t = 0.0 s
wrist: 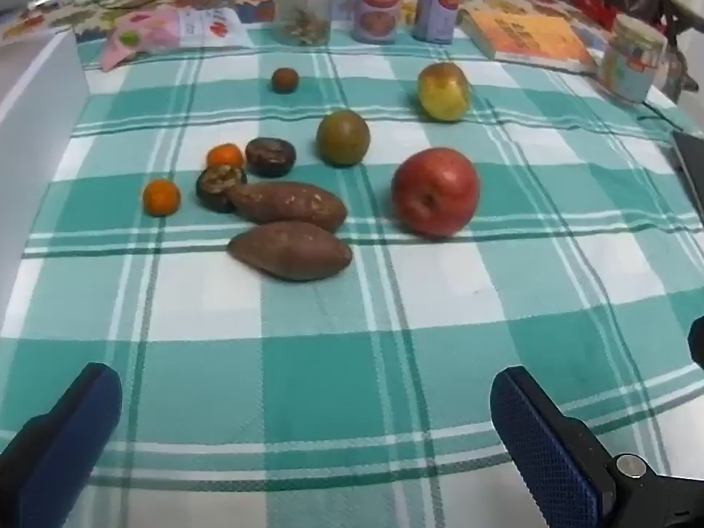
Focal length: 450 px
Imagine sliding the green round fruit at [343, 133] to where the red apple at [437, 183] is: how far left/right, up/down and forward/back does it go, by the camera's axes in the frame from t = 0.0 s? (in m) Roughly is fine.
0.06 m right, 0.05 m down and 0.07 m back.

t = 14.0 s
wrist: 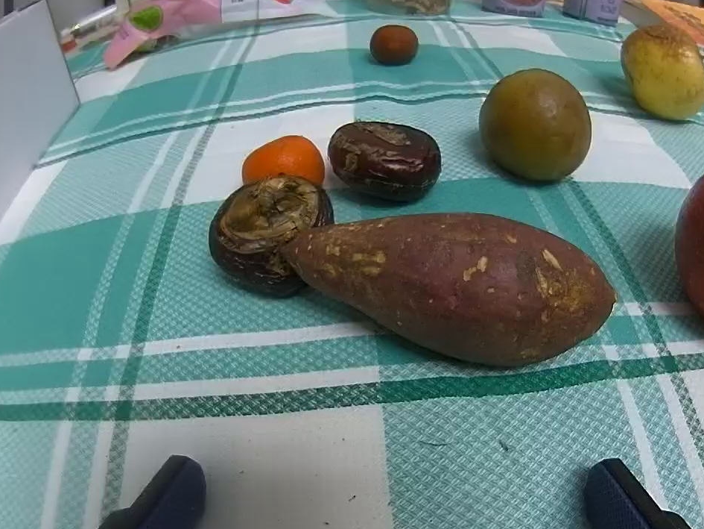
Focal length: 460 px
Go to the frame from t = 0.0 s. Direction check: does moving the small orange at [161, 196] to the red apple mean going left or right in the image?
Right.

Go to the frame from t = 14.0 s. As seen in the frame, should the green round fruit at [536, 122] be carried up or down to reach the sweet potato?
Down.

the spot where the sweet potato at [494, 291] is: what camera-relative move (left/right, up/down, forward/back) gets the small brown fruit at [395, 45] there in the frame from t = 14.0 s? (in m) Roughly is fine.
0.02 m right, 0.17 m down and 0.14 m back.

